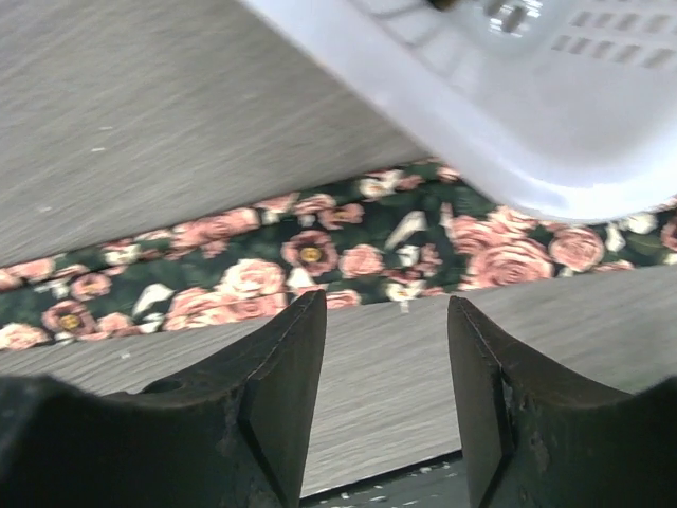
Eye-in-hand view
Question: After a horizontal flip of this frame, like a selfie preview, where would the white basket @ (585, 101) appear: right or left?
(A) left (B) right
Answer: A

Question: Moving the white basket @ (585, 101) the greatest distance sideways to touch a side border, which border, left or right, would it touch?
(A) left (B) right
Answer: A

